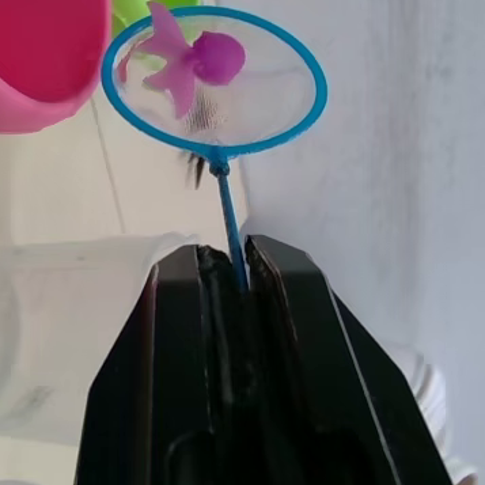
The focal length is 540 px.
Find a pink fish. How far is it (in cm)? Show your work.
Position in the image: (213, 61)
Edge pixels: (137, 44), (220, 85)
Span in pixels = sqrt((220 - 137)^2 + (85 - 44)^2) = 93 px
True span: about 3.0 cm
Distance from the camera = focal length * true span / span in pixels = 540 * 3.0 / 93 = 17.4 cm
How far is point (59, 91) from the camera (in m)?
0.194
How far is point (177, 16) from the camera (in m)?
0.184
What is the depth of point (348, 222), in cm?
73.9
